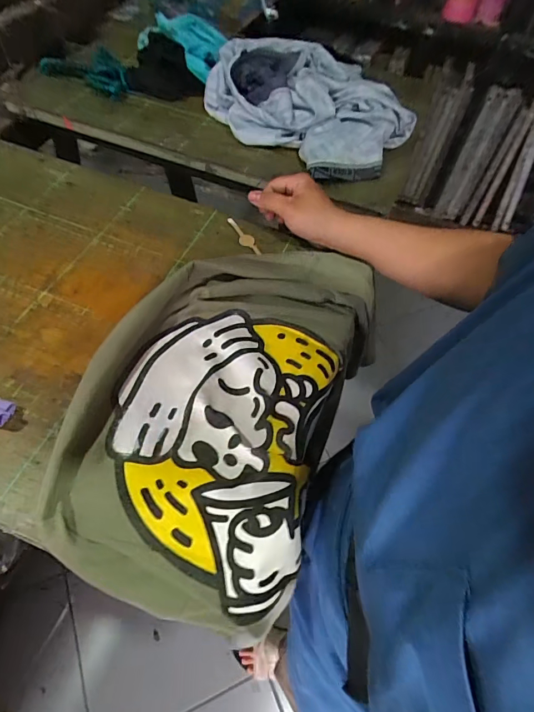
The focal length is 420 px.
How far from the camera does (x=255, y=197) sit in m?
0.479

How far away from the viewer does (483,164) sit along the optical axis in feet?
5.727

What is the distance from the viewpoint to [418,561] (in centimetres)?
23.8

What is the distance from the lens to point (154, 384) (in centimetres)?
38.3

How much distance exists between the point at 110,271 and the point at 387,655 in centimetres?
42.3

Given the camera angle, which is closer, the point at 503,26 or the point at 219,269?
the point at 219,269

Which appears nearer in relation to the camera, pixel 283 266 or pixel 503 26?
pixel 283 266

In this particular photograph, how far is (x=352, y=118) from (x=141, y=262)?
14.87 inches

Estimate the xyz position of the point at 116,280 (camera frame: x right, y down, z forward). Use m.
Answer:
(-0.165, -0.083, 0.457)

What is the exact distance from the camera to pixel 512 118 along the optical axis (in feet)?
5.432

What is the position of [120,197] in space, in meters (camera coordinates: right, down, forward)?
(-0.183, -0.199, 0.522)

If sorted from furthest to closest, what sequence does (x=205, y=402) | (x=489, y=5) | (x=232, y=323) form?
(x=489, y=5) → (x=232, y=323) → (x=205, y=402)

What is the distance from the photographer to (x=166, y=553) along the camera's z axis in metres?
0.294

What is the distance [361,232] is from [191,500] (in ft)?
1.067

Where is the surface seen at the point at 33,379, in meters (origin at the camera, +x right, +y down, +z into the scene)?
(-0.215, 0.022, 0.383)

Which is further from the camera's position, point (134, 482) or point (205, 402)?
point (205, 402)

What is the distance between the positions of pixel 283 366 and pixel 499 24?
195.0 cm

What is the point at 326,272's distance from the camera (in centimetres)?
46.9

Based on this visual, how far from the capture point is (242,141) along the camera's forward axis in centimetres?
62.5

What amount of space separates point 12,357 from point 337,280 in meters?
0.340

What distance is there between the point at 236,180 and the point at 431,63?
148.0 centimetres

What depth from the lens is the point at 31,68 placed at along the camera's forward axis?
698 millimetres

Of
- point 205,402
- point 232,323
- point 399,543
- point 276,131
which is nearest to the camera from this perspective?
point 399,543
